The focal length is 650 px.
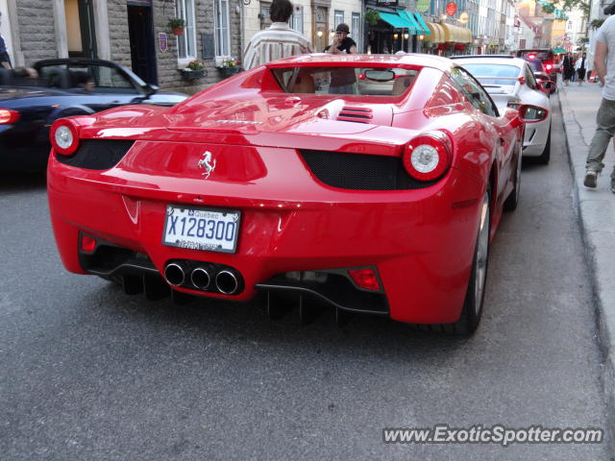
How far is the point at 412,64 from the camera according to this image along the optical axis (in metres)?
3.50

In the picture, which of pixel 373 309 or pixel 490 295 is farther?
pixel 490 295

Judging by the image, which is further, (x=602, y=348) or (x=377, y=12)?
(x=377, y=12)

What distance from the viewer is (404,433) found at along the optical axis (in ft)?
7.34

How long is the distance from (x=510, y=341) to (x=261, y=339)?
1134 mm

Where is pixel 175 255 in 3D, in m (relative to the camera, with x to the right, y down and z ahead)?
(-0.53, 0.10, 2.60)

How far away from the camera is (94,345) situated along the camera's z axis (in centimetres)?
288

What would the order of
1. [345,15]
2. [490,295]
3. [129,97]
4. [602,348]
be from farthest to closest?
[345,15], [129,97], [490,295], [602,348]

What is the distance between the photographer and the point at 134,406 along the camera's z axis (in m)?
2.38

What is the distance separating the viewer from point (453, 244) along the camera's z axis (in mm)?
2496

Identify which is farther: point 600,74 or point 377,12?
point 377,12

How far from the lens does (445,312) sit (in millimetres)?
2613

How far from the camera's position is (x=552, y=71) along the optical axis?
2706 centimetres

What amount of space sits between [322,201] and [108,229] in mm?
966

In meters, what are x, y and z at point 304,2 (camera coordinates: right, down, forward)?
(-0.12, -8.31, 23.80)

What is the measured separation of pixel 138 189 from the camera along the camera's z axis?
2.61 m

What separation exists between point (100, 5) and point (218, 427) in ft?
46.3

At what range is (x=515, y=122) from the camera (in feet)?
15.2

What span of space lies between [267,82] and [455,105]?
1123 mm

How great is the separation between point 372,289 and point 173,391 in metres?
0.85

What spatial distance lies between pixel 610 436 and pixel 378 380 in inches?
33.2

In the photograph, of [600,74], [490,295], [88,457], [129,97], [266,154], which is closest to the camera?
[88,457]

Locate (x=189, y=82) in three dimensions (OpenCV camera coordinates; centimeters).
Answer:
(-318, -401, 1766)
